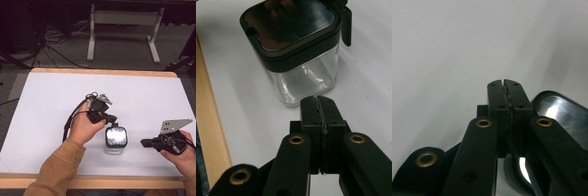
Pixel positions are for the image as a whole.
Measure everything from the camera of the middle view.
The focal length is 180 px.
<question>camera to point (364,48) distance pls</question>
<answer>23.3 centimetres</answer>
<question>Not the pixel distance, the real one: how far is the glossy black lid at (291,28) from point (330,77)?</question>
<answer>7.4 centimetres</answer>
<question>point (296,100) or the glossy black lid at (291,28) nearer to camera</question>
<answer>The glossy black lid at (291,28)</answer>
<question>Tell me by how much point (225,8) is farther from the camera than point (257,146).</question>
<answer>14.0 centimetres</answer>
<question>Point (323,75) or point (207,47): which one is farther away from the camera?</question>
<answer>Point (207,47)</answer>
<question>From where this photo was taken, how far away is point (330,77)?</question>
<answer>19.1 centimetres</answer>
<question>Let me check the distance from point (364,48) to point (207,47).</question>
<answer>23.6 centimetres</answer>
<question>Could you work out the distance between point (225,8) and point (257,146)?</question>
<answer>27.3 centimetres</answer>
